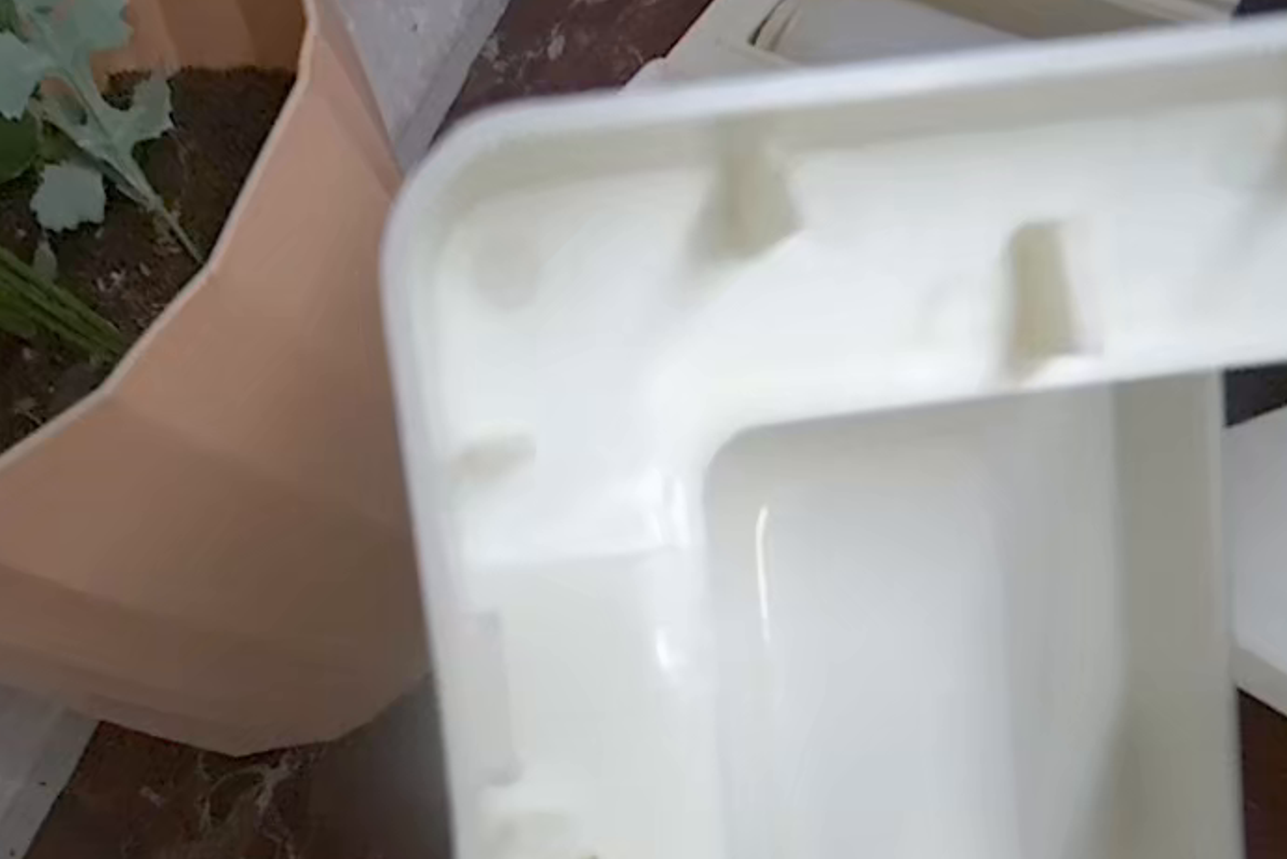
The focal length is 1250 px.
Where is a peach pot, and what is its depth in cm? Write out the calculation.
Position in the image: (170, 561)
Edges: (38, 690), (337, 16)
Span in pixels = √((337 - 38)² + (690 - 16)²) = 737 px
Physical span ≈ 16.8 cm
Depth = focal length · physical span / span in pixels = 1250 · 16.8 / 737 = 28.5 cm
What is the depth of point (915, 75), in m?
0.07
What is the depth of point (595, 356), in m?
0.08
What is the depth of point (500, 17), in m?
0.55
